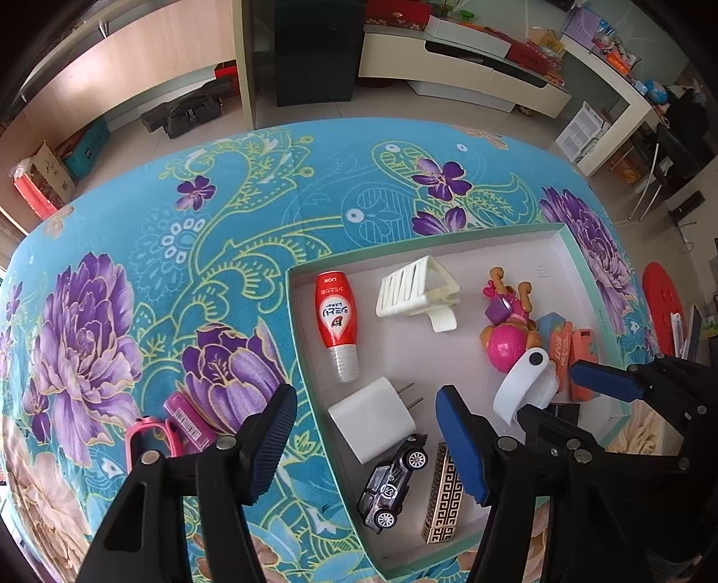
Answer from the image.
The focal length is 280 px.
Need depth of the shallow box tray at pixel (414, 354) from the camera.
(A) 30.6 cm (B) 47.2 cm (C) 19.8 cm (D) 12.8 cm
C

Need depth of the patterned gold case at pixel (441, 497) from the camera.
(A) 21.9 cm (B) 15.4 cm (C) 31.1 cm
B

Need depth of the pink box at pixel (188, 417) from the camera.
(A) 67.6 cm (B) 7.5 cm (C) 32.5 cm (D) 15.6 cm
D

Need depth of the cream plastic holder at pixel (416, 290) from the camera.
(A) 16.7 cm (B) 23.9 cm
A

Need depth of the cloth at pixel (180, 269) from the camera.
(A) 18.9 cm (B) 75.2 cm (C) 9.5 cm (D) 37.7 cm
A

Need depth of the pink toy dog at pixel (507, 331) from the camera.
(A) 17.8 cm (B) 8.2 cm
A

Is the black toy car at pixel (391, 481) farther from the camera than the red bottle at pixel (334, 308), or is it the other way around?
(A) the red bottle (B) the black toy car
A

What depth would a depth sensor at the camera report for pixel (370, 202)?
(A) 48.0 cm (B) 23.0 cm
B

